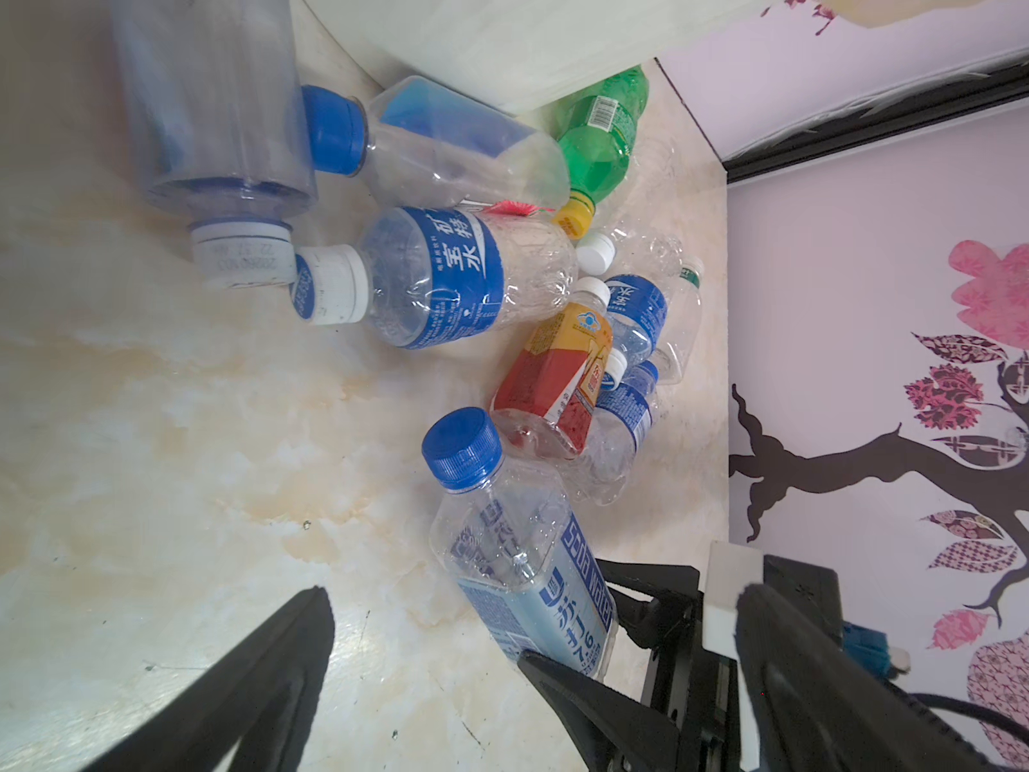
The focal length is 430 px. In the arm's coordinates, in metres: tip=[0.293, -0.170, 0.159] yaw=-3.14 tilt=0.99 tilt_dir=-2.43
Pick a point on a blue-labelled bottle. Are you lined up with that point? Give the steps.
Blue-labelled bottle: at (508, 542)
Spot straight below the gripper: (268, 519)
Gap right in the picture ≈ 0.068 m
Gap up in the picture ≈ -0.010 m
Picture right, in the arm's axes = (cos(yaw), sin(yaw)) = (cos(-3.14), sin(-3.14)) = (-1.000, -0.002)
Picture up, in the arm's axes = (-sin(yaw), cos(yaw)) = (0.002, -1.000)
Move = gap right × picture right + gap up × picture up = 0.068 × (-1.000, -0.002) + (-0.010) × (0.002, -1.000) = (-0.068, 0.010) m
Target = tip + move = (0.293, -0.170) + (-0.068, 0.010) = (0.225, -0.160) m
Length of the move = √((-0.068)² + 0.010²) = 0.069 m
Lined up (within 0.02 m)? 0.069 ≥ 0.02, so no
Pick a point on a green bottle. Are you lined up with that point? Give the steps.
Green bottle: at (602, 110)
Spot straight below the gripper: (268, 519)
Gap right in the picture ≈ 0.195 m
Gap up in the picture ≈ 0.259 m
Picture right, in the arm's axes = (cos(yaw), sin(yaw)) = (cos(-3.14), sin(-3.14)) = (-1.000, -0.002)
Picture up, in the arm's axes = (-sin(yaw), cos(yaw)) = (0.002, -1.000)
Move = gap right × picture right + gap up × picture up = 0.195 × (-1.000, -0.002) + 0.259 × (0.002, -1.000) = (-0.194, -0.259) m
Target = tip + move = (0.293, -0.170) + (-0.194, -0.259) = (0.099, -0.429) m
Length of the move = √((-0.194)² + (-0.259)²) = 0.324 m
Lined up (within 0.02 m)? 0.324 ≥ 0.02, so no
